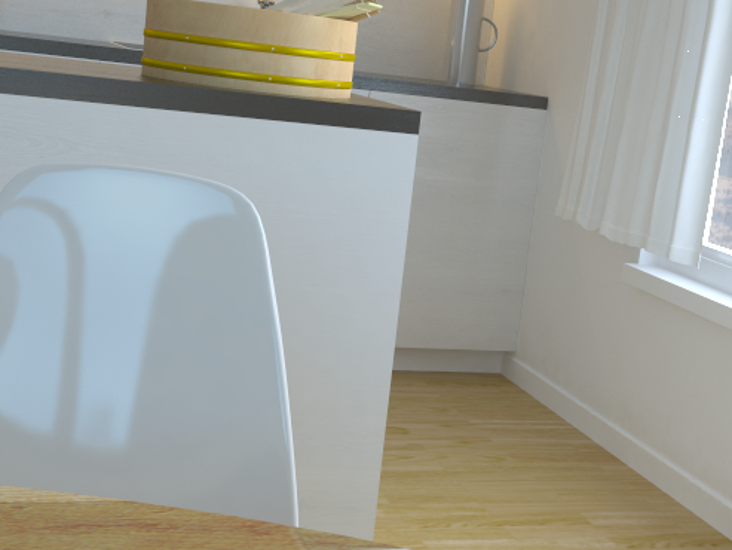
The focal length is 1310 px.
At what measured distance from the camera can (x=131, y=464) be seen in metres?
1.36

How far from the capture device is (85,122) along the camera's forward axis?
2.10 meters

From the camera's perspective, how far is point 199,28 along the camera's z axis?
7.36ft

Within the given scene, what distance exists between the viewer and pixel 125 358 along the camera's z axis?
137cm

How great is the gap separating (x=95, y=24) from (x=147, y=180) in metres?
3.17

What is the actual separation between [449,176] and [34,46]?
4.25 feet

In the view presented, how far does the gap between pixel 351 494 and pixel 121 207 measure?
1097 millimetres

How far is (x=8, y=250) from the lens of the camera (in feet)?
4.50

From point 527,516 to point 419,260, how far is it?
1306mm

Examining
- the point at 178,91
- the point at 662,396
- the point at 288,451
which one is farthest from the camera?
the point at 662,396

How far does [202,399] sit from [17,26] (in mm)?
3250

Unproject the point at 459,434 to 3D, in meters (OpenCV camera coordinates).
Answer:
(0.27, 0.45, 3.71)

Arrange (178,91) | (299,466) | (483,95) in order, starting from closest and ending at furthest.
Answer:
(178,91)
(299,466)
(483,95)

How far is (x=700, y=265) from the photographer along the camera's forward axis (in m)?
3.39

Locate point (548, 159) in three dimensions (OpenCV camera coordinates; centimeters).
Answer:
(59, -37, 421)

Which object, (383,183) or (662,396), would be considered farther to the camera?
(662,396)

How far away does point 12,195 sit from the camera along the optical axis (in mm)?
1377

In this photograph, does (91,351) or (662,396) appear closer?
(91,351)

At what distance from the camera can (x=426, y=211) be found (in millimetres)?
4198

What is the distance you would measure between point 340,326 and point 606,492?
51.8 inches

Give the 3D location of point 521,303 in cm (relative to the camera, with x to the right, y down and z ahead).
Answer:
(52, 10, 435)

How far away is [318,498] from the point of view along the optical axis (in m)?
2.33

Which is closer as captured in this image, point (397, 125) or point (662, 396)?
point (397, 125)
